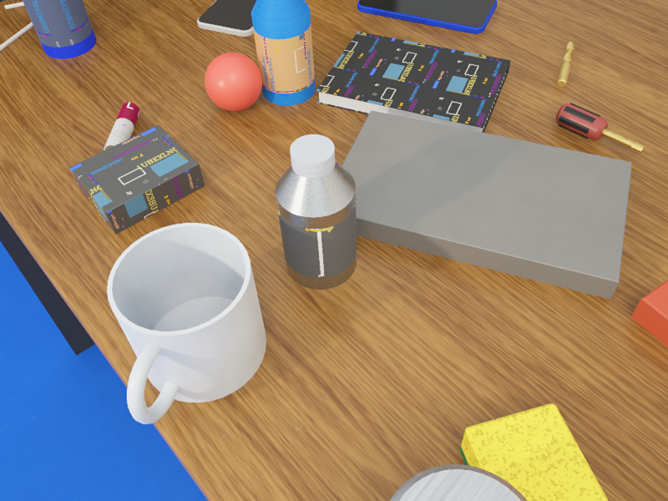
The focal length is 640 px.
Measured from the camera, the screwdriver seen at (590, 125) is 59 centimetres away.
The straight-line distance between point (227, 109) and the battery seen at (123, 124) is 10 centimetres.
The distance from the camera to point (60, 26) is 70 centimetres.
